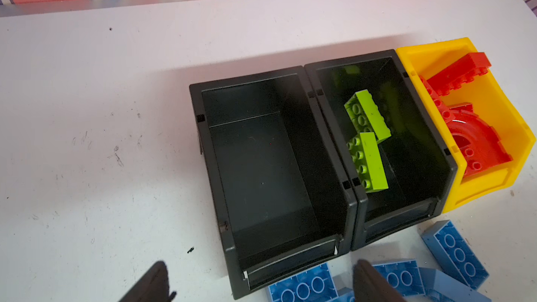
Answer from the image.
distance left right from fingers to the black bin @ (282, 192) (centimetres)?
Something like 2.8 centimeters to the right.
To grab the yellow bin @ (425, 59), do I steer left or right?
The yellow bin @ (425, 59)? right.
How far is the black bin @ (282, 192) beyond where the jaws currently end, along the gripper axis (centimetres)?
Roughly 17.0 centimeters.
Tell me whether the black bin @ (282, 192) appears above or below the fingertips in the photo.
The black bin @ (282, 192) appears above the fingertips in the photo.
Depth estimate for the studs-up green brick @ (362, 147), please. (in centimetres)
29.7 centimeters.
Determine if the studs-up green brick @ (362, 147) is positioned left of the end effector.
No
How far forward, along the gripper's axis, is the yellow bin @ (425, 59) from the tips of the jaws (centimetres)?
26.6 centimeters along the approach axis.
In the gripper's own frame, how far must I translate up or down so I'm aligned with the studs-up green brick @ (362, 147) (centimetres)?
Go 6.0 centimeters down.
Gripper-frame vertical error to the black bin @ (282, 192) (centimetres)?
Move 10.0 centimeters down.
